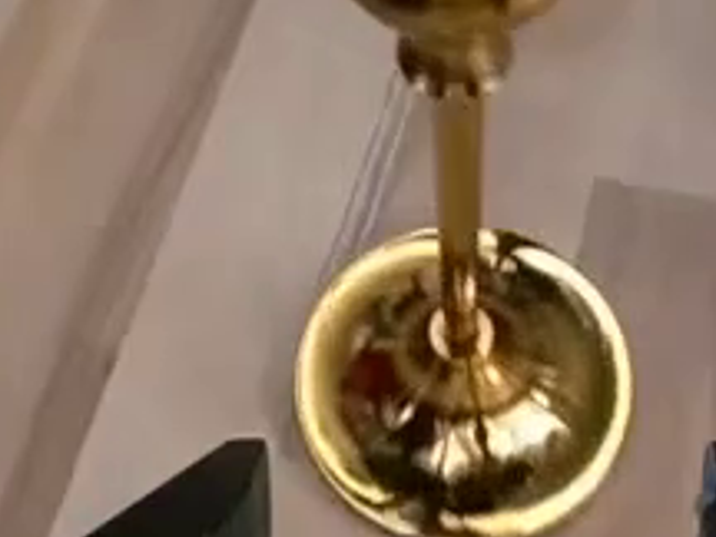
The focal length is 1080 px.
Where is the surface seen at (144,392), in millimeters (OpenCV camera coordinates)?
(-45, 26, 227)

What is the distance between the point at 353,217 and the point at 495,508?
0.240 ft

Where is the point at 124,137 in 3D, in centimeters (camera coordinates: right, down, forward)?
(-5.4, -3.0, 25.3)

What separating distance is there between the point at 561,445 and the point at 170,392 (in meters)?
0.081

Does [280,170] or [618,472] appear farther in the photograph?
[280,170]

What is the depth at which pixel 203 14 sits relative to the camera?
0.872ft

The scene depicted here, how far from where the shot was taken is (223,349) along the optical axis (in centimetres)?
22.9

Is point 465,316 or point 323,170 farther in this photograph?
point 323,170

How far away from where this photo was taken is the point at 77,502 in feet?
0.715

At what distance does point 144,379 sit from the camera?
0.748 feet

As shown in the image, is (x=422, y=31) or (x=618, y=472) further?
(x=618, y=472)

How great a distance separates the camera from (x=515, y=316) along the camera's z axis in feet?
0.692

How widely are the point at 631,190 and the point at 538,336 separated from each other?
46 millimetres

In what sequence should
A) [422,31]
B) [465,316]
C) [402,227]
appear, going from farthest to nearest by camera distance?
[402,227] → [465,316] → [422,31]

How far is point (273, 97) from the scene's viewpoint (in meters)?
0.254

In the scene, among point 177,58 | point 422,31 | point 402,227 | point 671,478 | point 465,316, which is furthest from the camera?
point 177,58

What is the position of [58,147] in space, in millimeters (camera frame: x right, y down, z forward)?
(-70, -28, 254)

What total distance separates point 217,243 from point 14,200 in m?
0.049

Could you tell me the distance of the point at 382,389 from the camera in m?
0.208

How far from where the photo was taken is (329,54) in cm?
25.7

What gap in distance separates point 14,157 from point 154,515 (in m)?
0.184

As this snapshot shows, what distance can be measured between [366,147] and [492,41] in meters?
0.146

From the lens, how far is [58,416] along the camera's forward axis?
226mm
